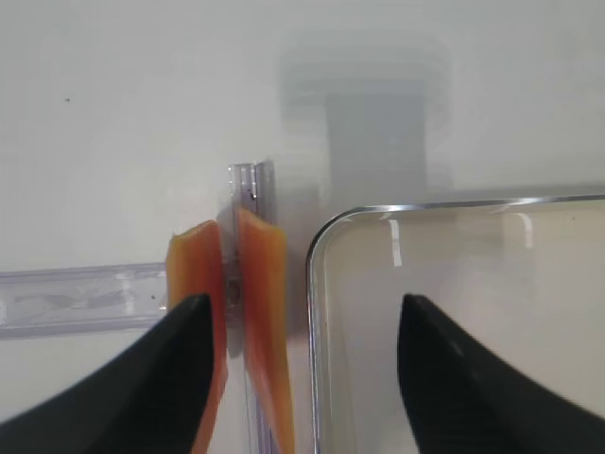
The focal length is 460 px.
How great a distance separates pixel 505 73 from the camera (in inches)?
9.44

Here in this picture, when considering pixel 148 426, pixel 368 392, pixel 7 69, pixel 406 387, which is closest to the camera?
pixel 148 426

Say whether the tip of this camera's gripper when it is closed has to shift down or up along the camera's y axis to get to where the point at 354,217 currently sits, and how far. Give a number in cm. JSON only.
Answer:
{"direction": "up", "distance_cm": 2.2}

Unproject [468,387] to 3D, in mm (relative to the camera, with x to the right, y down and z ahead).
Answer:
(27, 30, 77)

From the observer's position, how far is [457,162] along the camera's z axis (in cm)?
24.5

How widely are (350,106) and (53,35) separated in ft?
0.494

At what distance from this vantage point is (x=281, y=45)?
9.20 inches

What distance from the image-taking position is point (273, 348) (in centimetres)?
15.6

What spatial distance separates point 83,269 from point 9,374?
71 mm

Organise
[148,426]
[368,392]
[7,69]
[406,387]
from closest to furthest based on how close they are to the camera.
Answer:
1. [148,426]
2. [406,387]
3. [7,69]
4. [368,392]

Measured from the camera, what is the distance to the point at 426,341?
0.317ft

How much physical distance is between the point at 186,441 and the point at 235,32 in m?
0.191

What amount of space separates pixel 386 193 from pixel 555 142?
0.093 m

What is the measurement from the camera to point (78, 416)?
66 millimetres

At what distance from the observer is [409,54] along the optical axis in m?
0.237

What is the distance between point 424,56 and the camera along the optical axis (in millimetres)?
237

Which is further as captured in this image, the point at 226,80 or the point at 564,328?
the point at 564,328

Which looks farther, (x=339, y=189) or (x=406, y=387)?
(x=339, y=189)

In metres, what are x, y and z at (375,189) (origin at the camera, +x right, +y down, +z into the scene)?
(0.038, -0.009, 0.245)

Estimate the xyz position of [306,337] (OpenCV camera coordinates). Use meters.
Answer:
(0.002, 0.072, 0.255)

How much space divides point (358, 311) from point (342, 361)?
0.097 ft

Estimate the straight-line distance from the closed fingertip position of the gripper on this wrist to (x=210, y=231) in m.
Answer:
0.101

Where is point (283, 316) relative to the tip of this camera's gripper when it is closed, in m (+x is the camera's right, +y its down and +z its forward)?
(-0.008, 0.009, 0.035)

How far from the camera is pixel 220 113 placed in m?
0.236

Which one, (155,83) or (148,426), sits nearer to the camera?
(148,426)

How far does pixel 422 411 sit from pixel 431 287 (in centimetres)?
15.9

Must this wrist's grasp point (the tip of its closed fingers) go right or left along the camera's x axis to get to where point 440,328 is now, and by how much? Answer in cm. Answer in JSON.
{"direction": "right", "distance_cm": 2.7}
